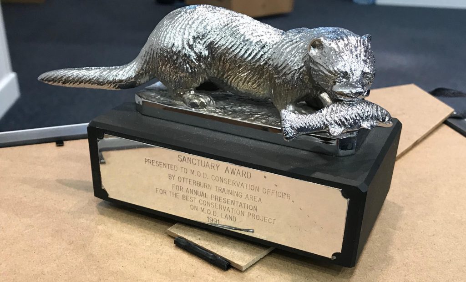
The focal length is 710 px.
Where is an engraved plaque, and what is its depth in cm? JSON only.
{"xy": [225, 194], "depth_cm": 44.4}
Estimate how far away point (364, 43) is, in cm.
42.6
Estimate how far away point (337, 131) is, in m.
0.41
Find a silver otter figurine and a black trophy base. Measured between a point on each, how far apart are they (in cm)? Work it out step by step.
Silver otter figurine: at (248, 67), depth ≈ 45.3 cm
Black trophy base: at (262, 201), depth ≈ 43.2 cm
Gap across the image ≈ 8.4 cm
Depth gap = 45.3 − 43.2 = 2.1 cm
Distance = √(gap across the image² + depth gap²) = √(8.4² + 2.1²) = 8.7 cm
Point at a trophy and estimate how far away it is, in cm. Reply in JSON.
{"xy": [248, 131], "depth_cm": 46.0}
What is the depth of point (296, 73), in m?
0.44
